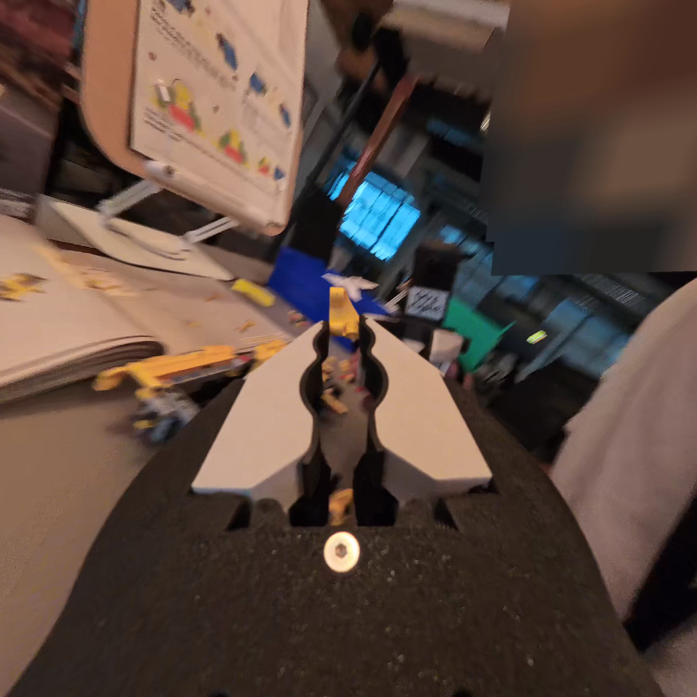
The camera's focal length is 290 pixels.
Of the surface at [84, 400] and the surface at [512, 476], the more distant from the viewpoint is the surface at [84, 400].
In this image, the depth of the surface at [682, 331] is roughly 0.263 metres.
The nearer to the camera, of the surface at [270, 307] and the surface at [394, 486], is the surface at [394, 486].
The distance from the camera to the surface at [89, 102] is 0.286 metres.
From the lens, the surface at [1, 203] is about 0.291 metres away.
